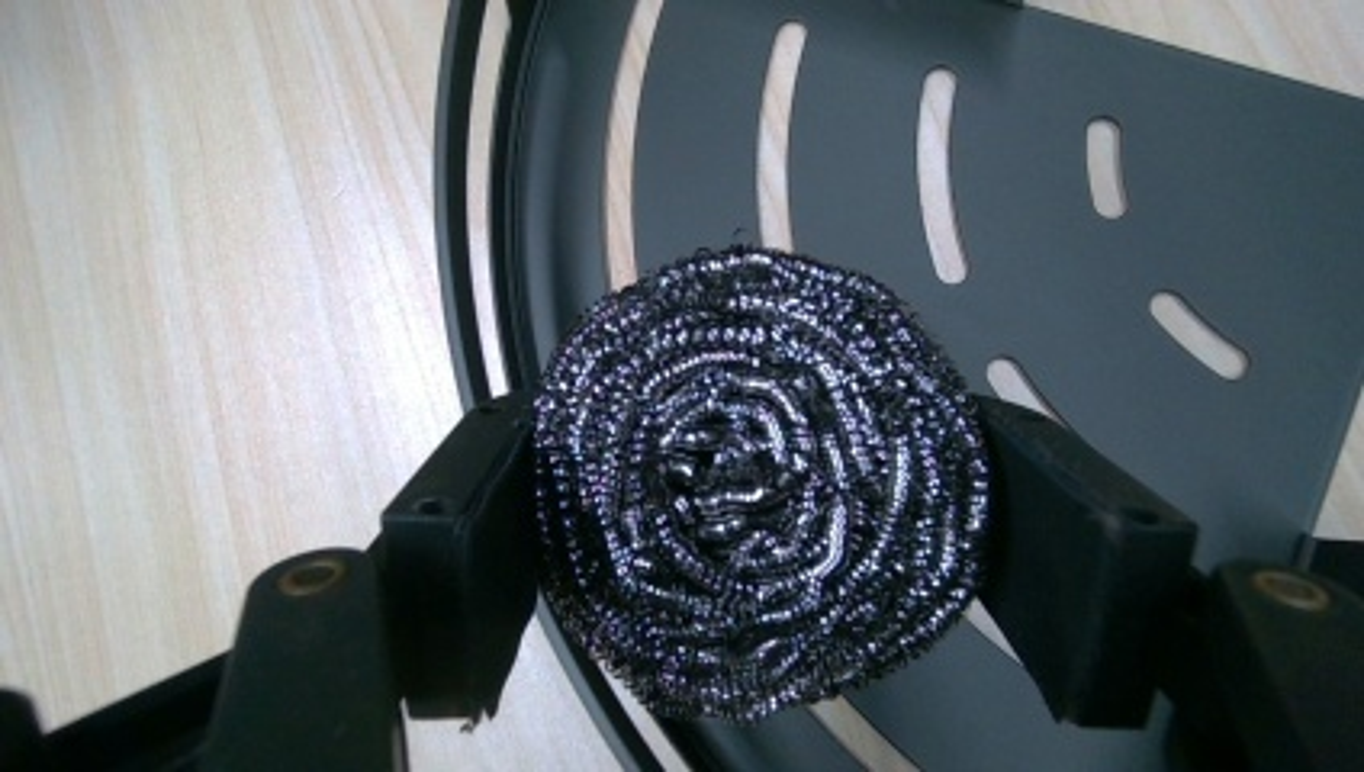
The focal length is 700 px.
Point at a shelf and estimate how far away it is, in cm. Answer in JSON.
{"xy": [1224, 194], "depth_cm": 16.1}
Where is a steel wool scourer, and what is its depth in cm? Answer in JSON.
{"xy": [760, 474], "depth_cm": 6.9}
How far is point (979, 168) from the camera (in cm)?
16.9
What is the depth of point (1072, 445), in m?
0.078
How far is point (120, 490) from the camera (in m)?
0.190
